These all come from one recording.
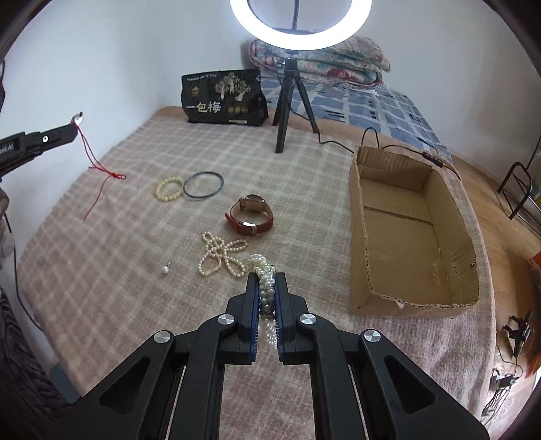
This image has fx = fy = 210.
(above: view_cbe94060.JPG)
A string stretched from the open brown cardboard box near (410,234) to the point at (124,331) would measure 42 centimetres.
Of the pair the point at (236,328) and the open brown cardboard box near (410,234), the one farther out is the open brown cardboard box near (410,234).
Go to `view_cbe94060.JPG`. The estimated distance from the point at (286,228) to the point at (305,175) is 12 centimetres.
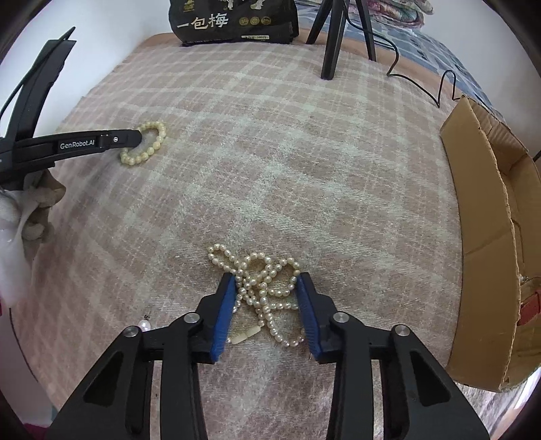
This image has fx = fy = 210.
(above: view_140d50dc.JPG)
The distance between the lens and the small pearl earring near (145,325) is 11 centimetres.
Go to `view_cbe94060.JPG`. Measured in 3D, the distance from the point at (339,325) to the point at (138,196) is 38 centimetres.
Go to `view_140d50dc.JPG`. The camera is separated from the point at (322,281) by 12 centimetres.
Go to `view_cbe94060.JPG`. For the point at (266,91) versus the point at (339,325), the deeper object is the point at (266,91).
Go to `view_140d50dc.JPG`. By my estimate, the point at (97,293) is 12 centimetres from the camera.
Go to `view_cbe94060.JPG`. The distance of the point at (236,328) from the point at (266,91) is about 89 centimetres.
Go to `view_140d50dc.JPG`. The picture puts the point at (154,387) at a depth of 9 centimetres.
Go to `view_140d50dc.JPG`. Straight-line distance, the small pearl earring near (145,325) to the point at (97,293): 6 centimetres.
